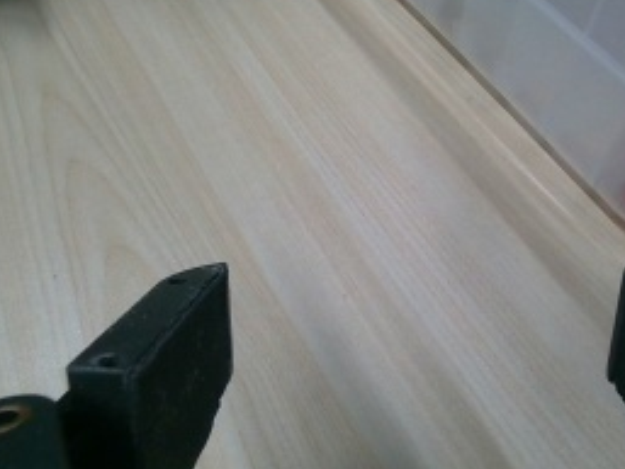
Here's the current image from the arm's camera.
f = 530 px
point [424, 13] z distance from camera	21.7 centimeters
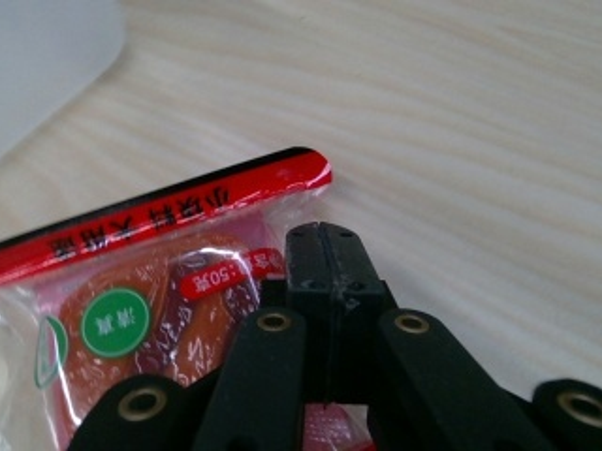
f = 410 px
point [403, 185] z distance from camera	14.8 centimeters
